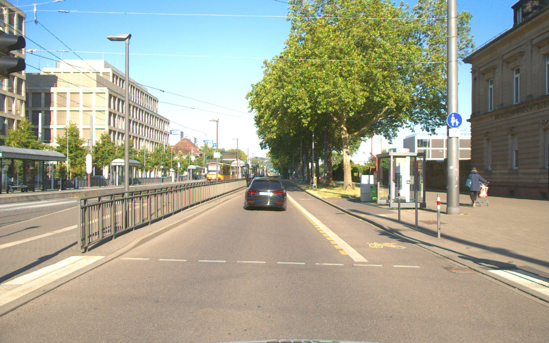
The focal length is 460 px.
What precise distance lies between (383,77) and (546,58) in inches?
481

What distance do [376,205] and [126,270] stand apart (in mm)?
16836

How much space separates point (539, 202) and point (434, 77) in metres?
18.1

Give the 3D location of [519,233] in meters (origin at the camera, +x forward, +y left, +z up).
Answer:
(12.40, -6.46, -1.66)

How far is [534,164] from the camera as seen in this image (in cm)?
2620

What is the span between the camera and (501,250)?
9.89 m

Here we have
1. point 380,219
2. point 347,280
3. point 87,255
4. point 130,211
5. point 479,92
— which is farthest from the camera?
point 479,92

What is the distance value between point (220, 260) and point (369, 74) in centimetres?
3016

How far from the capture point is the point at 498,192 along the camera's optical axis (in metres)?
30.2

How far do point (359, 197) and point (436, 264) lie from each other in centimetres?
2119

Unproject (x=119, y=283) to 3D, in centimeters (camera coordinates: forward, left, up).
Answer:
(631, 218, -150)

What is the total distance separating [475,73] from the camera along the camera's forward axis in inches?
1348

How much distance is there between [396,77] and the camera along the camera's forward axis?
33.4 metres

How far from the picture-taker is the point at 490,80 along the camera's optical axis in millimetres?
32446

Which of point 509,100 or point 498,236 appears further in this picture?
point 509,100

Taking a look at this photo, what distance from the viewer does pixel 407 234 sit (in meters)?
12.7

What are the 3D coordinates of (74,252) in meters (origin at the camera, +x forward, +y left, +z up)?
(8.57, 3.80, -1.48)

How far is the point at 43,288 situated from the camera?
5866 mm

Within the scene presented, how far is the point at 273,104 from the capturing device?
3604 cm

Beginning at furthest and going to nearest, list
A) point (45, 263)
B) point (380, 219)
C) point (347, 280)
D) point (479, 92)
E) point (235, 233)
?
1. point (479, 92)
2. point (380, 219)
3. point (235, 233)
4. point (45, 263)
5. point (347, 280)

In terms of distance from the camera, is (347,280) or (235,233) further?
(235,233)

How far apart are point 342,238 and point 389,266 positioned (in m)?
3.68
